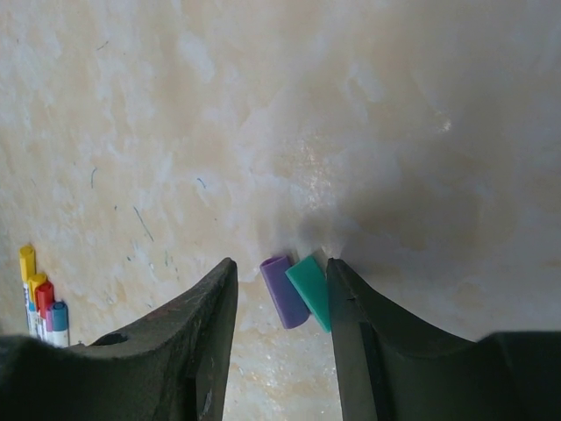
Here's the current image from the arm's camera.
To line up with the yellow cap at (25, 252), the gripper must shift left.
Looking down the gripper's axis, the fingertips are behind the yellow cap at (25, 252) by 0.121 m.
